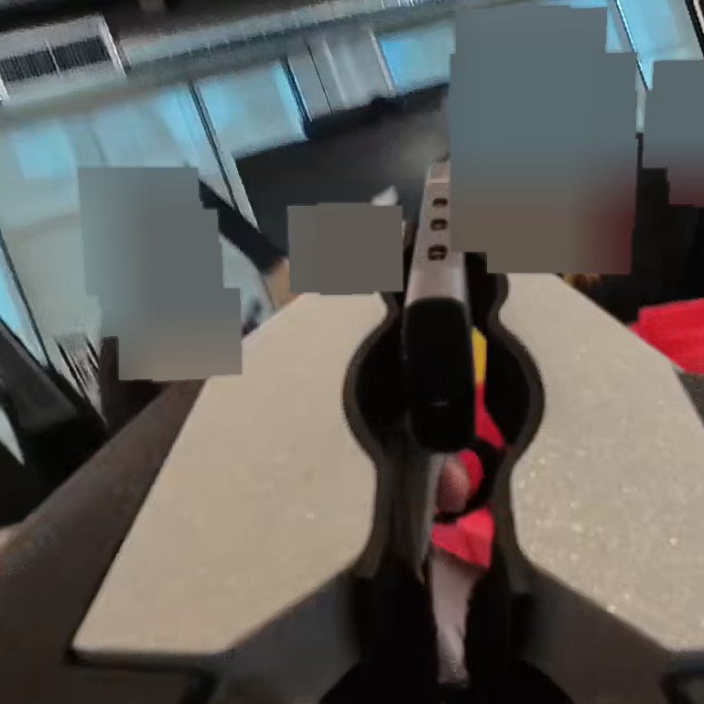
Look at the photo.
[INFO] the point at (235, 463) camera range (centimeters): 8.5
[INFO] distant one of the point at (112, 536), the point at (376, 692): point at (376, 692)
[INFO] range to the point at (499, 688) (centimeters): 32.6
